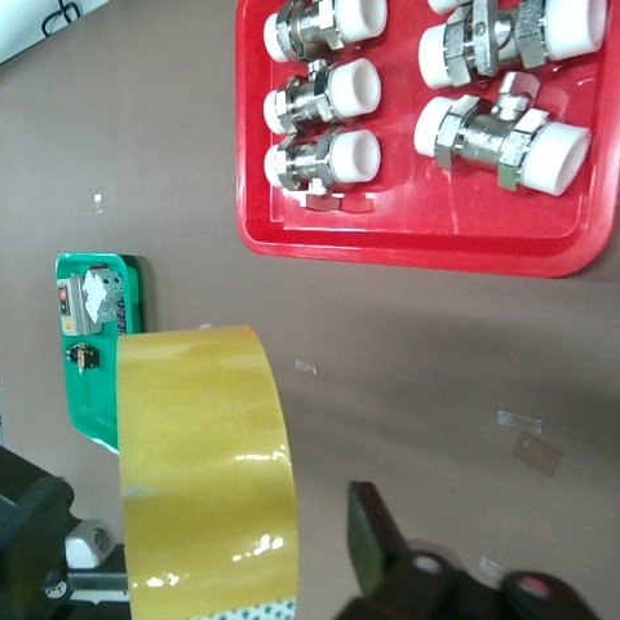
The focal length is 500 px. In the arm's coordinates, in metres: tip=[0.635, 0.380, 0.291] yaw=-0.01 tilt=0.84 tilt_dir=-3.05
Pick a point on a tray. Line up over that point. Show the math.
Tray: pixel (424, 216)
Going straight down, the gripper lands at: (211, 494)
Offset right in the picture ≈ -0.085 m (as if seen from straight overhead; perspective puts the point's pixel right of the landing spot)
Offset up in the picture ≈ 0.088 m
Picture right, in the arm's axes = (cos(yaw), sin(yaw)) = (cos(-0.01), sin(-0.01)) = (1.000, -0.010)
Picture up, in the arm's axes = (-sin(yaw), cos(yaw)) = (0.010, 1.000)
Move = offset right × picture right + offset up × picture up = -0.085 × (1.000, -0.010) + 0.088 × (0.010, 1.000) = (-0.084, 0.089) m
Target = tip + move = (0.635, 0.380) + (-0.084, 0.089) = (0.551, 0.469) m
Length of the move = √((-0.084)² + 0.089²) = 0.122 m
Lined up to begin with (within 0.02 m)? 0.122 ≥ 0.02, so no
